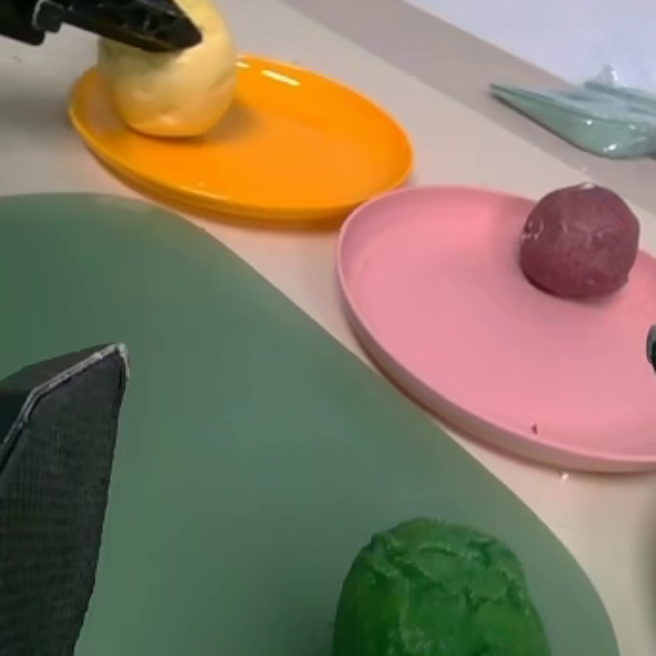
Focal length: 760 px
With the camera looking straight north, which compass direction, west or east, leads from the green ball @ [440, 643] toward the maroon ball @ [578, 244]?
east
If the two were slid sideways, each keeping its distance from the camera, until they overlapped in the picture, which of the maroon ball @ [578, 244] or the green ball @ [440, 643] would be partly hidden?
the maroon ball
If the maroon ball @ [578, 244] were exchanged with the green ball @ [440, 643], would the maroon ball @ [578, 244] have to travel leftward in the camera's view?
yes
